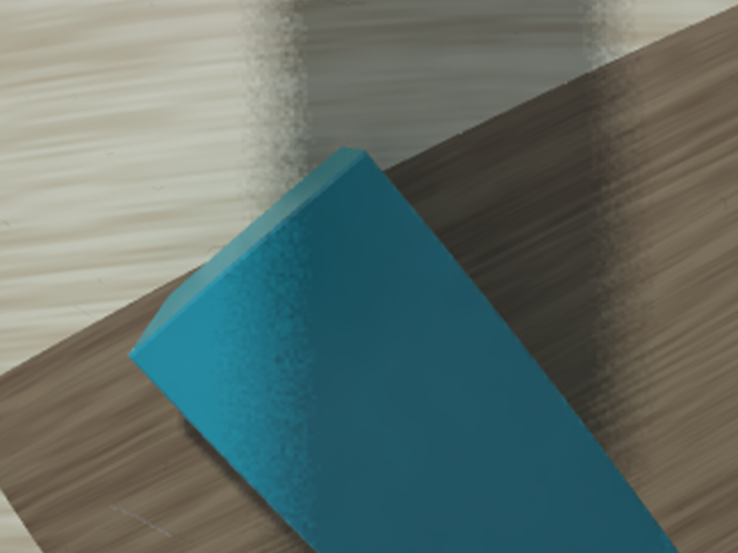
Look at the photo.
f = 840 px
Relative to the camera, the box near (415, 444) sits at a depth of 17.6cm.
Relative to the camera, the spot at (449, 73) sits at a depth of 23.2cm.
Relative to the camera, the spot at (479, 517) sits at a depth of 18.0cm.
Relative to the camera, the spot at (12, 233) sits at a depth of 22.6cm.
